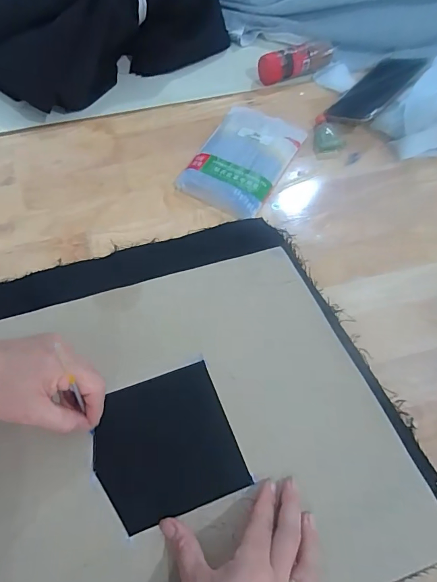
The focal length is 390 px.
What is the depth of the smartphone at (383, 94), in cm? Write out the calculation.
Opposite edges: (323, 116), (431, 60)
Physical span across the view: about 16.7 cm
Span in the image = sqrt((431 - 323)^2 + (116 - 60)^2) = 122 px
Depth = focal length * physical span / span in the image = 390 * 16.7 / 122 = 53.4 cm
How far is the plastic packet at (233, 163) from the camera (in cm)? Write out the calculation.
Opposite edges: (269, 115), (211, 206)
Physical span across the view: about 14.3 cm
Span in the image = sqrt((269 - 211)^2 + (206 - 115)^2) = 108 px
Depth = focal length * physical span / span in the image = 390 * 14.3 / 108 = 51.6 cm
